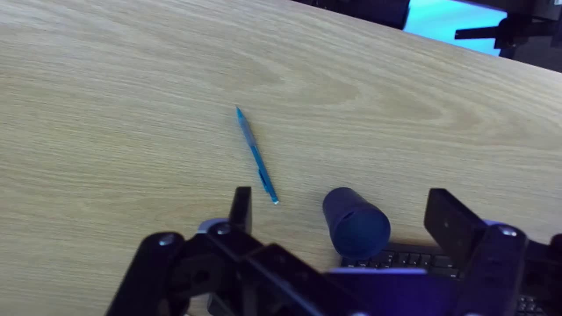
The maximum extent of the cup is roughly 3.9 in.
To grasp the cup, the gripper must open about 2.8 in.
The cup has a depth from the camera of 15.5 in.
